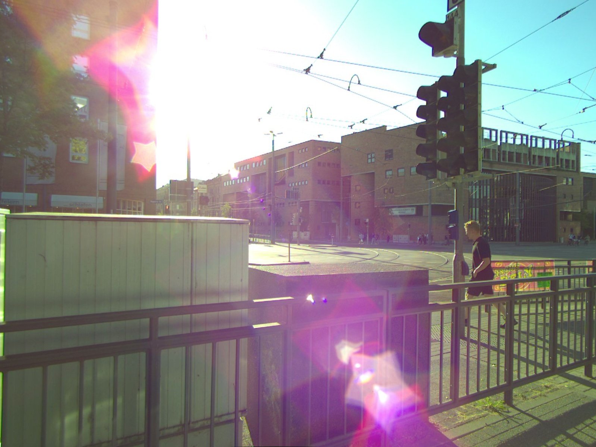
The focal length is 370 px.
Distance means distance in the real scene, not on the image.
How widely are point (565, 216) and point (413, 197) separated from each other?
4000cm

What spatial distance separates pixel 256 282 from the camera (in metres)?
10.6

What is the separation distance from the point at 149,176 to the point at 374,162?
5224 cm

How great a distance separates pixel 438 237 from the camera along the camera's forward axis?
209 ft

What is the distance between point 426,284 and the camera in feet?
35.8

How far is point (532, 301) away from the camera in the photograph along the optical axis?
8371 mm

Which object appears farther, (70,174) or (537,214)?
(537,214)

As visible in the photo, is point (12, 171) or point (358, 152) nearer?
point (12, 171)

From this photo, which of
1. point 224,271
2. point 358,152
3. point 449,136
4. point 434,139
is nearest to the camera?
point 449,136

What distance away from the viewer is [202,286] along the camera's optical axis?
9.81 meters

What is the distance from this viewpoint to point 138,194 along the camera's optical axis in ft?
86.9

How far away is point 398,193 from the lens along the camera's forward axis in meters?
67.9

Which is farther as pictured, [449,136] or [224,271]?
[224,271]

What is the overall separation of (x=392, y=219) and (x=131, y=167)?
51863 millimetres

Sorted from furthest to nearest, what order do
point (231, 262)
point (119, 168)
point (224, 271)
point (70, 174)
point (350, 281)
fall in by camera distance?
point (70, 174) > point (119, 168) > point (231, 262) > point (224, 271) > point (350, 281)

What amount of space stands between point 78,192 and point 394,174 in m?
55.4

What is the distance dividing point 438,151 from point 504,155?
249ft

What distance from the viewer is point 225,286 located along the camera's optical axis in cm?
972

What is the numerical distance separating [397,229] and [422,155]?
6453 cm

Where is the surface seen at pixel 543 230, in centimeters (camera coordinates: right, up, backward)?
(4608, -130, -7183)

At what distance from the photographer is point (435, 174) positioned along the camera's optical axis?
5.34 metres

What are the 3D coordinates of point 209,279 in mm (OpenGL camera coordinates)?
(-2753, -1688, -11279)

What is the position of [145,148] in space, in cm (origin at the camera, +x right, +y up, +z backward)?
(-1140, 534, -2672)
